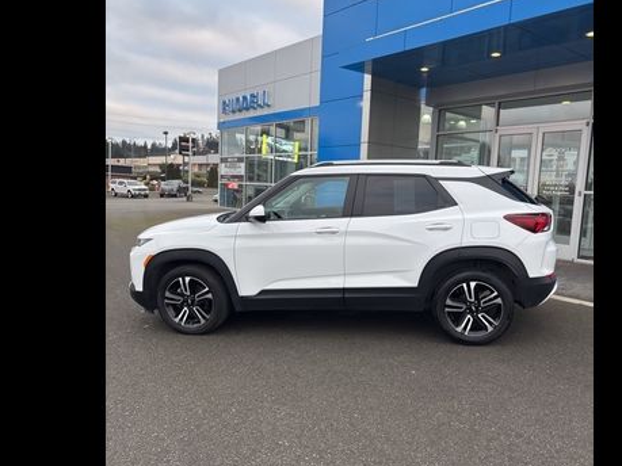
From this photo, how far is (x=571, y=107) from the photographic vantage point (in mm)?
8563

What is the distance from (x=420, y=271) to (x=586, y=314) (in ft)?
8.69

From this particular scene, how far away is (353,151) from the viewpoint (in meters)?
11.0

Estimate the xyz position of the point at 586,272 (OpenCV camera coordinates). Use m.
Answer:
(4.83, 0.70, 7.70)

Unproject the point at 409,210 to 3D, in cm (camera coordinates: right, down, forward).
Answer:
(97, -22, 448)

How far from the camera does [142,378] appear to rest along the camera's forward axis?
12.2ft

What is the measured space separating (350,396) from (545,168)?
7707 millimetres

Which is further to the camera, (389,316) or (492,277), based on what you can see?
(389,316)

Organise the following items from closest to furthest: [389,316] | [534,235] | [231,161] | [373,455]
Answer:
[373,455], [534,235], [389,316], [231,161]

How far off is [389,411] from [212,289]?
90.8 inches

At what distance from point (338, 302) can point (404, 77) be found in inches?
287

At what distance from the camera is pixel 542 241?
4.21m

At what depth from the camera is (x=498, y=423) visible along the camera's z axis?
2905 millimetres

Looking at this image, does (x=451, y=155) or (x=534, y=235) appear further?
(x=451, y=155)

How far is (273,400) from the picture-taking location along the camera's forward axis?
10.8ft

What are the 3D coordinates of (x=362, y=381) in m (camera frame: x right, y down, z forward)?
(0.41, 1.18, 3.58)

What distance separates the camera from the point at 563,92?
8568 millimetres

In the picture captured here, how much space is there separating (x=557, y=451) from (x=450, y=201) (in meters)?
2.46

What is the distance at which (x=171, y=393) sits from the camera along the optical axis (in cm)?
345

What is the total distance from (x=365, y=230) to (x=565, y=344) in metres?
2.33

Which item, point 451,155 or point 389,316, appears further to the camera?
point 451,155

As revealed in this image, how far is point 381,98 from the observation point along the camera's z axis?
10640 mm

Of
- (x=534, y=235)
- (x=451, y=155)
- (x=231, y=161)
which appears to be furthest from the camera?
(x=231, y=161)
